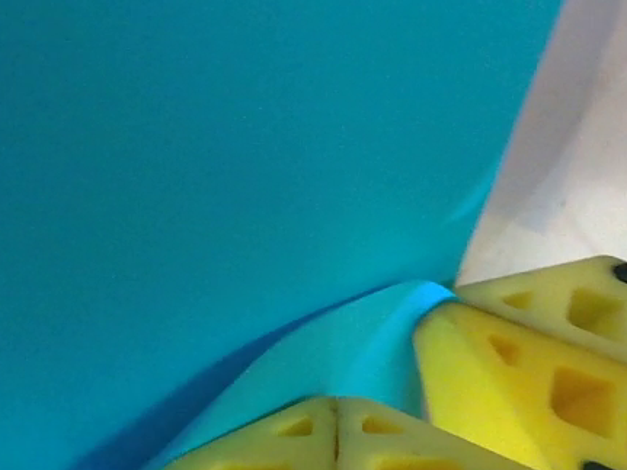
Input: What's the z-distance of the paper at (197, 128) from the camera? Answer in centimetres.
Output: ~5.5 centimetres
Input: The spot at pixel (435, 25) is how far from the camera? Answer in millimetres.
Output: ~76 millimetres
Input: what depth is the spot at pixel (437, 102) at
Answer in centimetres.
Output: ~8.4 centimetres
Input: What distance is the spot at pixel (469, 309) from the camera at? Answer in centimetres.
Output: ~10.7 centimetres
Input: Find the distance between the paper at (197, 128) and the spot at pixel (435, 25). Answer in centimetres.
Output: ~3.9 centimetres
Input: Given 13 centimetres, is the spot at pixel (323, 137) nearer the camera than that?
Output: Yes
